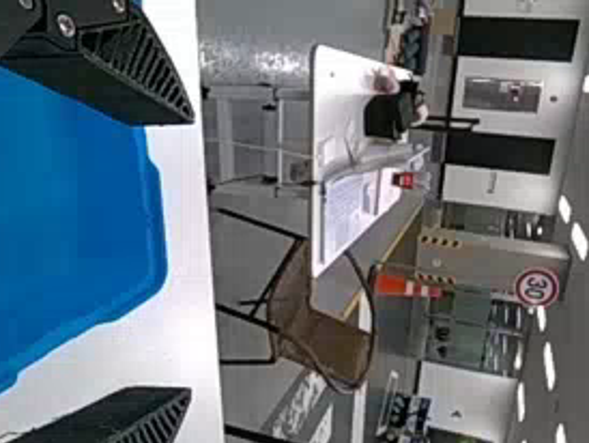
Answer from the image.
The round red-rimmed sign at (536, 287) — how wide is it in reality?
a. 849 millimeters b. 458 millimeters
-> b.
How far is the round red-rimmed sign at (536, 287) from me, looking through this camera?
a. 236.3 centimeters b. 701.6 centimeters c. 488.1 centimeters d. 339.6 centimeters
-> c.
